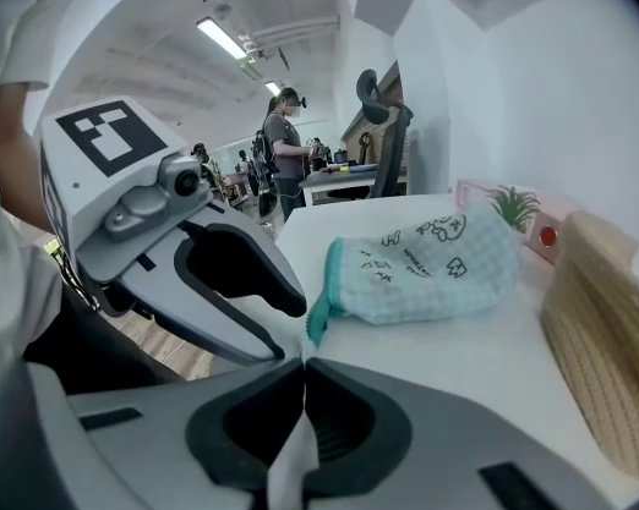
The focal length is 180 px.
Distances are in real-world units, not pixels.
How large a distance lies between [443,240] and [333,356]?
5.31 inches

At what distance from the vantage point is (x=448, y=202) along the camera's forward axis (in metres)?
0.402

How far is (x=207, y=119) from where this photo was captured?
383.0 centimetres

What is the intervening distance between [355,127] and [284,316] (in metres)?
3.302

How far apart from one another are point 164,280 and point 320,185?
1204 millimetres

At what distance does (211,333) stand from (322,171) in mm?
1824

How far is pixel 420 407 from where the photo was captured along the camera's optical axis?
46 mm

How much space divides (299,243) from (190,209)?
193mm

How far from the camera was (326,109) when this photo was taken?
380.9 cm

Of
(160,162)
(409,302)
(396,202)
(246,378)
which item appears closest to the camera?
(246,378)

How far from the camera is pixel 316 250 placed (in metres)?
0.269

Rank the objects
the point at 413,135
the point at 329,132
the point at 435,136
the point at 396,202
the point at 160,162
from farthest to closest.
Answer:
the point at 329,132 → the point at 413,135 → the point at 435,136 → the point at 396,202 → the point at 160,162

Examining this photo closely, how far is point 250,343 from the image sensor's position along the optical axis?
0.283ft

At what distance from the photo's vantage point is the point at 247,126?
13.551 feet

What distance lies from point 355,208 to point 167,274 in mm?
402

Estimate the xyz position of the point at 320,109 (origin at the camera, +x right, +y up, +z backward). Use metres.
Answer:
(0.045, 3.460, -3.823)

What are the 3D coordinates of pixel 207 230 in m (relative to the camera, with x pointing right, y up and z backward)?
(-0.075, 0.018, -0.113)

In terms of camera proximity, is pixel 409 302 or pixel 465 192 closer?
pixel 409 302

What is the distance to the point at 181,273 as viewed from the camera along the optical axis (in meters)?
0.090

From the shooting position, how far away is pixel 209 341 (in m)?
0.077

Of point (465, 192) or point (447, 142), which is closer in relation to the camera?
point (465, 192)

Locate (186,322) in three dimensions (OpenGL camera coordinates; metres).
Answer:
(-0.065, -0.032, -0.075)

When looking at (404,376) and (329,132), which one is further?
(329,132)
